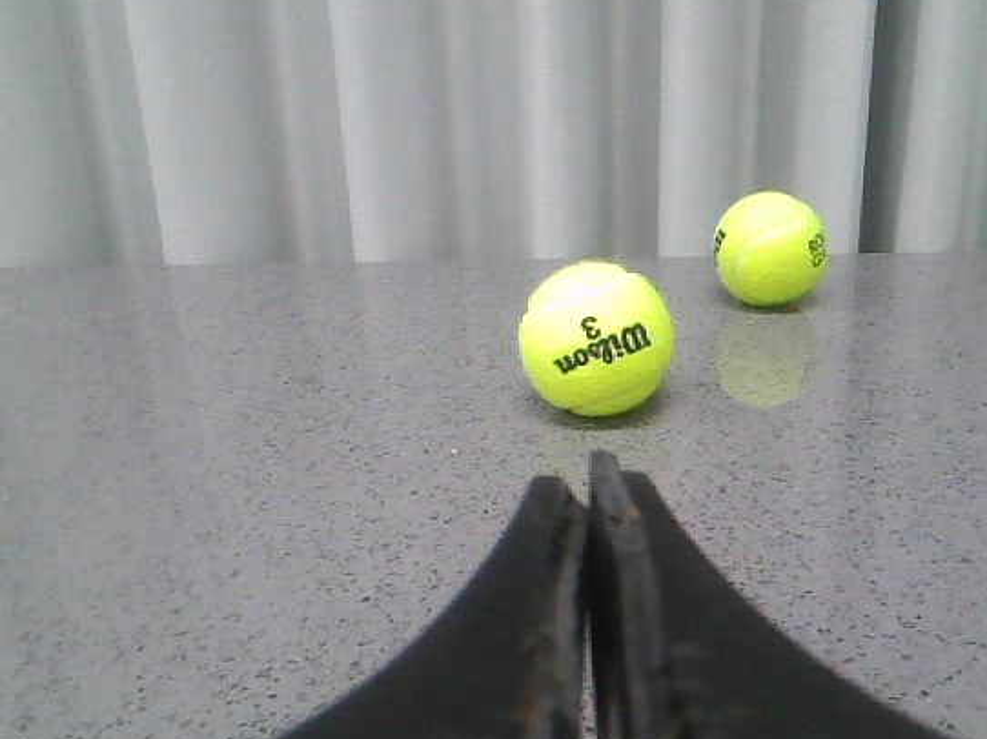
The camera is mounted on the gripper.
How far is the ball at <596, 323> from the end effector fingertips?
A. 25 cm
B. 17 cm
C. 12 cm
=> A
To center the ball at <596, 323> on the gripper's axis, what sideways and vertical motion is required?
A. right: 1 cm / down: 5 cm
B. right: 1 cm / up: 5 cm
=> A
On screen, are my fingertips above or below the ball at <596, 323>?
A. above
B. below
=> B
